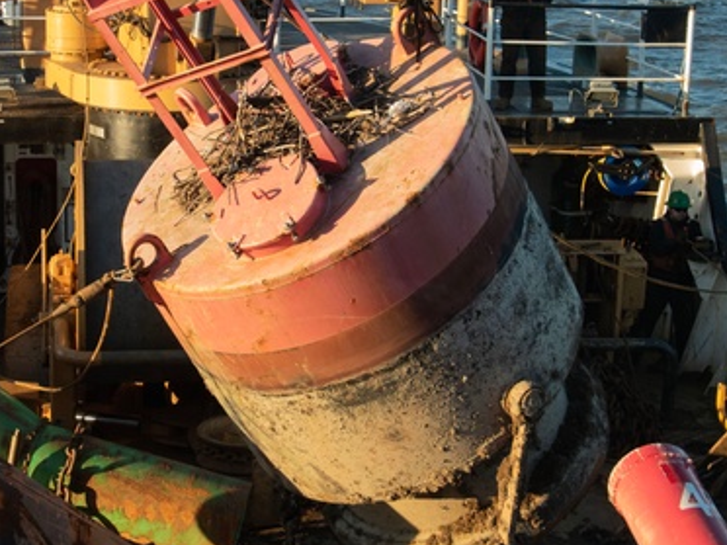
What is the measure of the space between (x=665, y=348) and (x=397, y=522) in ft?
12.3

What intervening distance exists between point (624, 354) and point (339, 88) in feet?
11.1

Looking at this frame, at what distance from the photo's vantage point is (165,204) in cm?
840

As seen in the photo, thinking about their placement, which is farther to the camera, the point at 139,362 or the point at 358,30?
the point at 358,30

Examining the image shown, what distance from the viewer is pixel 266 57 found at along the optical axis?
7.34 metres

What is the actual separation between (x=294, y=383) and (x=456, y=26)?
623 cm

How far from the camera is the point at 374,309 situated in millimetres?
7077

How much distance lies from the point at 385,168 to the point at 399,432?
1.21m

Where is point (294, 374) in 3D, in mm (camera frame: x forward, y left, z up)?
(7340, 320, -461)

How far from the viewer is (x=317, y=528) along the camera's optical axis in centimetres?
956

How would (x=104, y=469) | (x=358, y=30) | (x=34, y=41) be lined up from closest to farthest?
(x=104, y=469)
(x=34, y=41)
(x=358, y=30)

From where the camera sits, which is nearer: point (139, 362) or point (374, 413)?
point (374, 413)

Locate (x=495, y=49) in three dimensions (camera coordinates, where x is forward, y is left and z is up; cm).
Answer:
(1472, -120, 204)

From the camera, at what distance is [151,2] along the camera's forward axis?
7512 millimetres

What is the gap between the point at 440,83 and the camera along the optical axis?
8040mm

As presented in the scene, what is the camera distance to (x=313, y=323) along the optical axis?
7131 millimetres

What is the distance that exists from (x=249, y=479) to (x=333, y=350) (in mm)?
2748

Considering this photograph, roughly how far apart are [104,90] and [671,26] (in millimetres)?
5052

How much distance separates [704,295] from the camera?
13090mm

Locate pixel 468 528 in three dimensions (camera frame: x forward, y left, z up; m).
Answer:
(8.08, -0.50, -1.25)

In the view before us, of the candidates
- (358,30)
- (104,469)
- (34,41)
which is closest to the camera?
(104,469)

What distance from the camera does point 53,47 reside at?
42.2 feet
